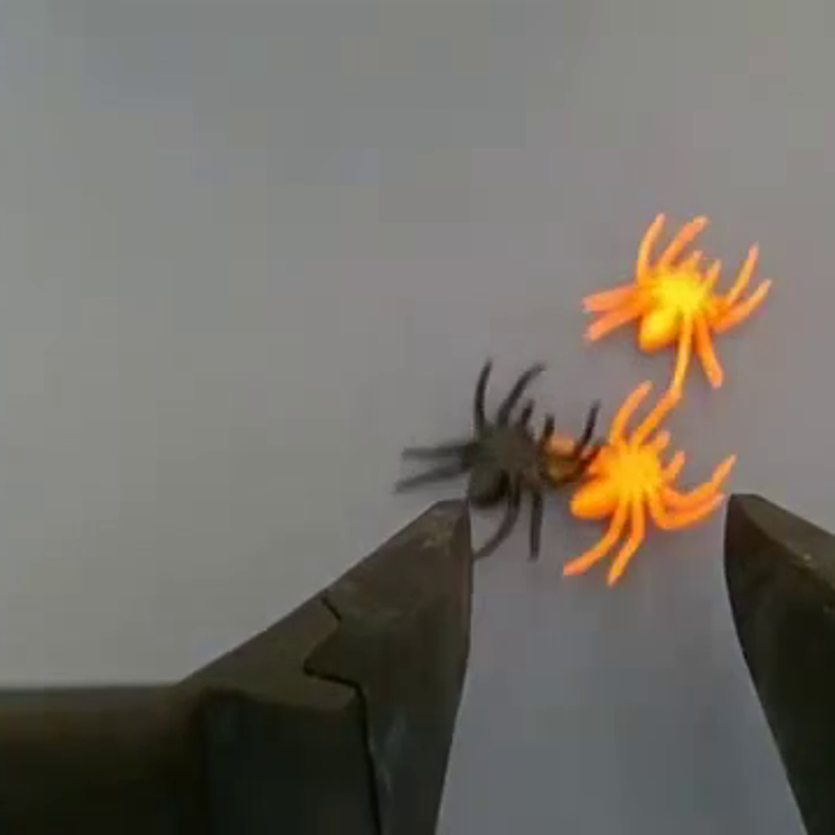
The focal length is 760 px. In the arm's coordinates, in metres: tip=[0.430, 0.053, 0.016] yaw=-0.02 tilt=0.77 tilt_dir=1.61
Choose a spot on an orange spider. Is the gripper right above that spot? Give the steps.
Orange spider: pixel (636, 485)
Going straight down, the gripper lands at: (591, 566)
Gap right in the picture ≈ 0.008 m
Gap up in the picture ≈ 0.013 m
Picture right, in the arm's axes = (cos(yaw), sin(yaw)) = (cos(-0.02), sin(-0.02)) = (1.000, -0.020)
Picture up, in the arm's axes = (-sin(yaw), cos(yaw)) = (0.020, 1.000)
Move = gap right × picture right + gap up × picture up = 0.008 × (1.000, -0.020) + 0.013 × (0.020, 1.000) = (0.008, 0.013) m
Target = tip + move = (0.430, 0.053) + (0.008, 0.013) = (0.438, 0.066) m
Length of the move = √(0.008² + 0.013²) = 0.015 m
Lined up (within 0.02 m)? 0.015 < 0.02, so yes
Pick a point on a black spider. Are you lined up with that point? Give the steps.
Black spider: pixel (497, 455)
Going straight down, the gripper lands at: (591, 566)
Gap right in the picture ≈ -0.015 m
Gap up in the picture ≈ 0.020 m
Picture right, in the arm's axes = (cos(yaw), sin(yaw)) = (cos(-0.02), sin(-0.02)) = (1.000, -0.020)
Picture up, in the arm's axes = (-sin(yaw), cos(yaw)) = (0.020, 1.000)
Move = gap right × picture right + gap up × picture up = -0.015 × (1.000, -0.020) + 0.020 × (0.020, 1.000) = (-0.015, 0.020) m
Target = tip + move = (0.430, 0.053) + (-0.015, 0.020) = (0.415, 0.073) m
Length of the move = √((-0.015)² + 0.020²) = 0.025 m
Lined up (within 0.02 m)? 0.025 ≥ 0.02, so no
